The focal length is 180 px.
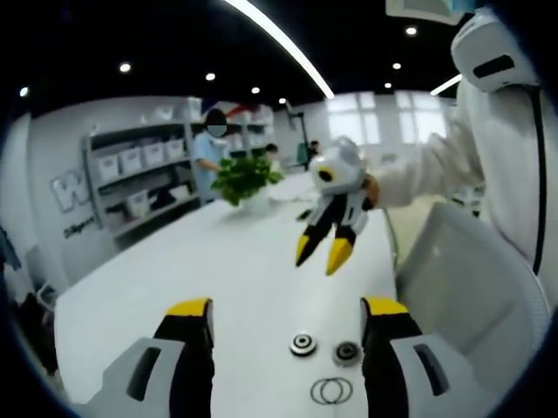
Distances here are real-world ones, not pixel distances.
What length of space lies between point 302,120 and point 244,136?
175.5 cm

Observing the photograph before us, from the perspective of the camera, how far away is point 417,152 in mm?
277

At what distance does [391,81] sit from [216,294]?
5.529 m

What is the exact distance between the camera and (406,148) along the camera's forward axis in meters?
3.939

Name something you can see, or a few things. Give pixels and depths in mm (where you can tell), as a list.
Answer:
- rings (331,390)
- potted plant (245,178): 838 mm
- white mesh chair (471,288)

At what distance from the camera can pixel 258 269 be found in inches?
19.07

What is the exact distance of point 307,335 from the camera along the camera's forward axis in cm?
24.8

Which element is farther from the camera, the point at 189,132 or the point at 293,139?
the point at 293,139

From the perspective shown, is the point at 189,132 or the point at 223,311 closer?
the point at 223,311

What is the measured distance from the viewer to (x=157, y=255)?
64.7cm

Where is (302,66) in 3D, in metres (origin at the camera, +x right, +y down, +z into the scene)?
(0.359, -2.664, 2.537)

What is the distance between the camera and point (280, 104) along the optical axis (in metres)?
4.744

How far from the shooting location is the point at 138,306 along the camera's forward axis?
35.2 cm

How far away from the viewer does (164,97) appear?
2126mm

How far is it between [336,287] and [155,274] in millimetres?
577

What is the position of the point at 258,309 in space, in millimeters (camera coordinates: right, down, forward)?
(-50, 195, 345)

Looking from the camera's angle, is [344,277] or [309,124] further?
[309,124]

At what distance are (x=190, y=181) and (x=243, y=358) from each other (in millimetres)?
3024
